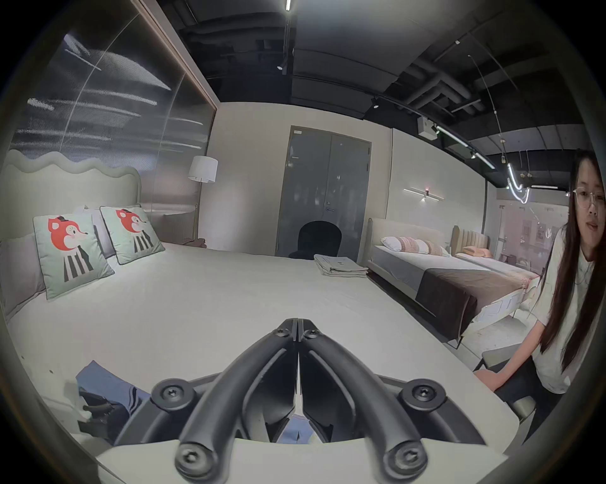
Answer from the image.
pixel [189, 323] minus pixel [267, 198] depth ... -2.35 meters
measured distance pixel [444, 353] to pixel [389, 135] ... 3.59 meters
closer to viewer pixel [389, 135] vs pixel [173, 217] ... Pixel [173, 217]
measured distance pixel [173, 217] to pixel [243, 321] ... 2.18 meters
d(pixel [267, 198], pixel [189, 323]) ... 2.54 meters
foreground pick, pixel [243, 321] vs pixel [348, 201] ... Pixel [243, 321]
